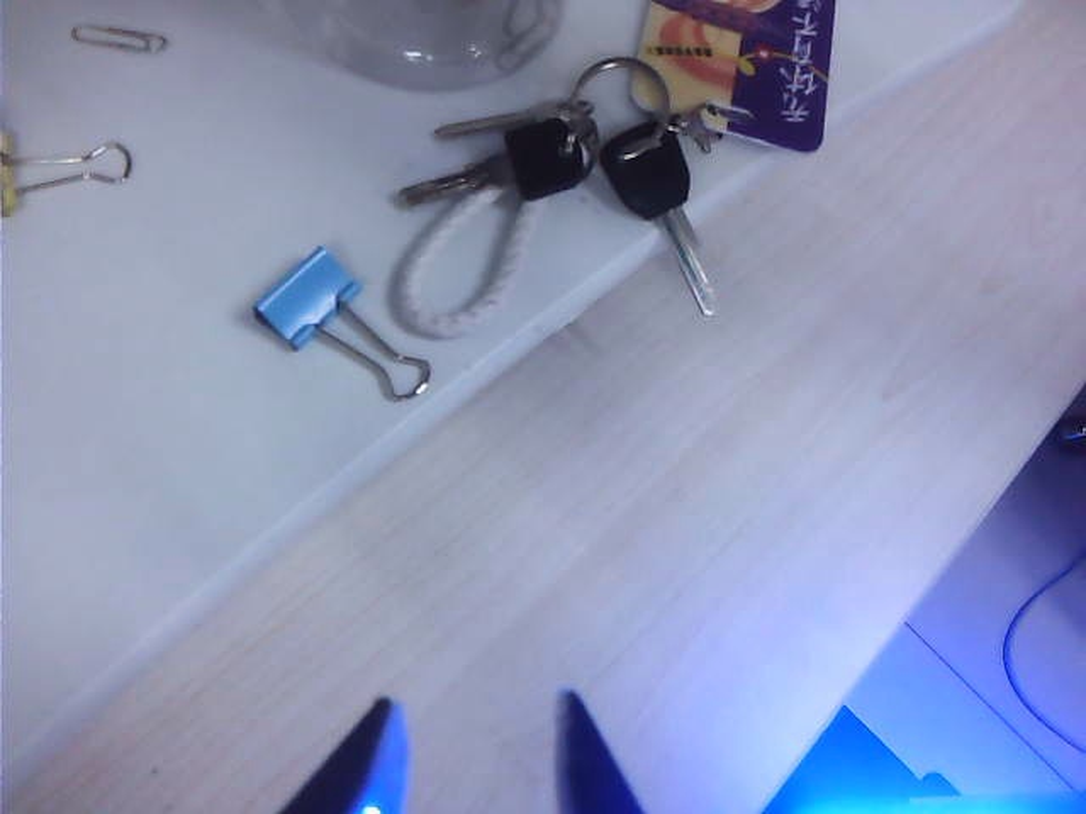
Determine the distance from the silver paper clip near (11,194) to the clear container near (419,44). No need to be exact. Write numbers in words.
Thirteen centimetres.
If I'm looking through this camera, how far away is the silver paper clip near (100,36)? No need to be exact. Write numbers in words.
Twenty-four centimetres.
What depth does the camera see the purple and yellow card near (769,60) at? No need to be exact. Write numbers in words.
Twenty-seven centimetres.
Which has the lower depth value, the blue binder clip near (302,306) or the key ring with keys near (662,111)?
The blue binder clip.
